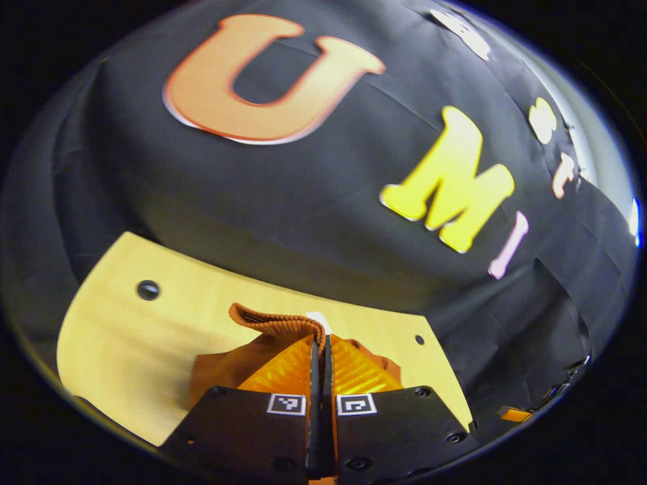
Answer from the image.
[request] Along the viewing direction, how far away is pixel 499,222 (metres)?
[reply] 0.479 metres
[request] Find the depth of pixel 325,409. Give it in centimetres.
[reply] 6.1 centimetres
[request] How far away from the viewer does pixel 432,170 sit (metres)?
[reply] 0.364 metres
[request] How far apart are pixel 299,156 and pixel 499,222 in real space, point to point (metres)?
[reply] 0.584 metres
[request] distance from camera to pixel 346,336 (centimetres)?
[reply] 49.9 centimetres
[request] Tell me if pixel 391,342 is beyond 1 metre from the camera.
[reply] no
